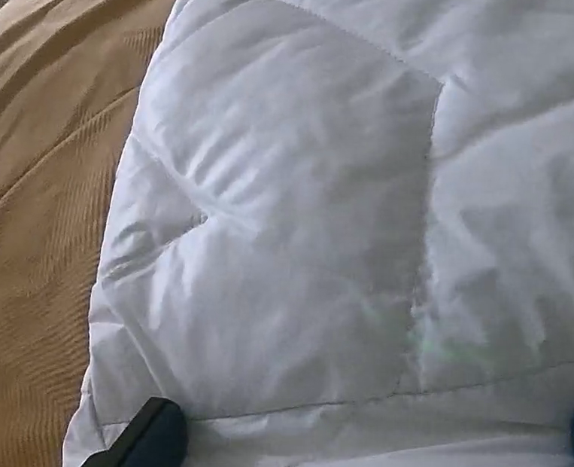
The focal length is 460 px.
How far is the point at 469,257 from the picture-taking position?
0.093 meters

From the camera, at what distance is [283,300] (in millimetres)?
103

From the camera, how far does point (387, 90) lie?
0.119 meters

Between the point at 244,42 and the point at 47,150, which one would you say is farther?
the point at 47,150

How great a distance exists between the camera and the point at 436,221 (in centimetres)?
10.0

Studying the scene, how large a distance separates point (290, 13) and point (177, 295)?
0.102 metres

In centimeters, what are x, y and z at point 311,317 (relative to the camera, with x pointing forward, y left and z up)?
(9.9, -0.5, -1.8)

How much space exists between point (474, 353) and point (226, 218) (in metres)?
0.069

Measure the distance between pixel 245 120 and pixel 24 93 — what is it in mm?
215

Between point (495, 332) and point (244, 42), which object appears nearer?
point (495, 332)

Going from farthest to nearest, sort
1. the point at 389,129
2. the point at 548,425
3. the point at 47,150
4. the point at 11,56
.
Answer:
the point at 11,56 > the point at 47,150 > the point at 389,129 > the point at 548,425

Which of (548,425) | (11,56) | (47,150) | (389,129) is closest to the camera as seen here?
(548,425)

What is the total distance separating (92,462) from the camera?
8.1cm

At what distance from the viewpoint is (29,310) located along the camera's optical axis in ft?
0.512

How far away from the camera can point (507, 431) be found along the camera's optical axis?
83mm

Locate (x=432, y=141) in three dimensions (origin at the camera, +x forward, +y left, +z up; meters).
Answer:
(0.109, -0.035, 0.023)

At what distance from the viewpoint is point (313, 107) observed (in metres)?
0.122

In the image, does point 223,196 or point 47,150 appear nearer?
point 223,196

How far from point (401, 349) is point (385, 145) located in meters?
0.049

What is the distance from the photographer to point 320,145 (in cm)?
11.4

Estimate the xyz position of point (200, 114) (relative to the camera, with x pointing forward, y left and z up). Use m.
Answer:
(0.138, 0.027, 0.036)
